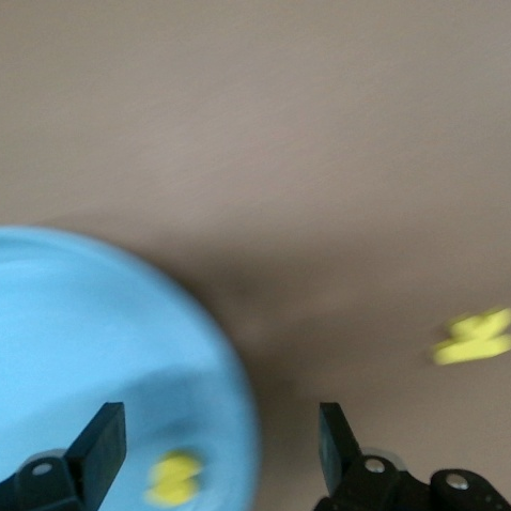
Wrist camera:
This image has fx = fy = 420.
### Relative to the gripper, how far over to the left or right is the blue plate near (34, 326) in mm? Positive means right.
-86

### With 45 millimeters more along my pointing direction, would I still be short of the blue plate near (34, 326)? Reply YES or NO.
NO

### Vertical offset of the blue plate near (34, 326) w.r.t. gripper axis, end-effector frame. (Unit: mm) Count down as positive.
-31

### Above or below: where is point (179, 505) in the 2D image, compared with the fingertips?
below

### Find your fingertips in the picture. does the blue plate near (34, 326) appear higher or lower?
higher

